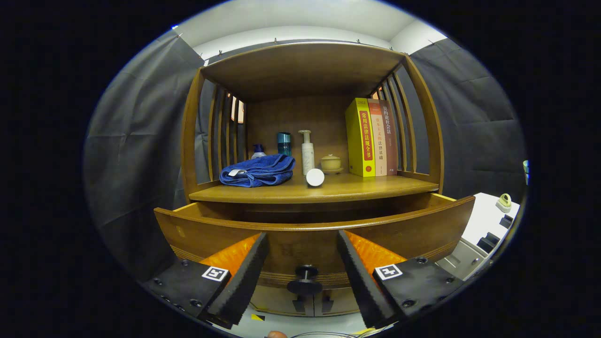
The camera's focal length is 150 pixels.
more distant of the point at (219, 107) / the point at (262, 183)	the point at (219, 107)
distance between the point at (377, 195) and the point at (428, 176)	166 mm
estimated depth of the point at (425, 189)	252 mm
